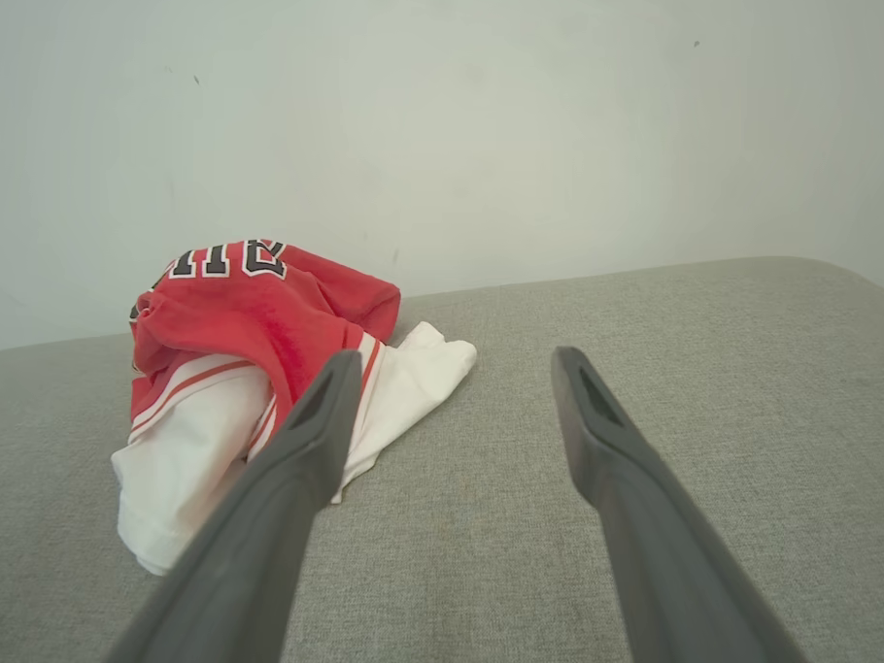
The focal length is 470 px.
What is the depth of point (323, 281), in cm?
33.5
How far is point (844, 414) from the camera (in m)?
0.261
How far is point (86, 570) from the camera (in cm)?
23.4
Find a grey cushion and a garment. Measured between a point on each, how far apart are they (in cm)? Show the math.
Grey cushion: at (881, 455), depth ≈ 23.4 cm
Garment: at (255, 307), depth ≈ 25.5 cm
Offset in the image plane ≈ 33.5 cm
Depth offset = 25.5 − 23.4 = 2.1 cm
Total distance = √(offset in the image plane² + depth offset²) = √(33.5² + 2.1²) = 33.6 cm
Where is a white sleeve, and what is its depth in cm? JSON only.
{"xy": [182, 460], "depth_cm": 23.8}
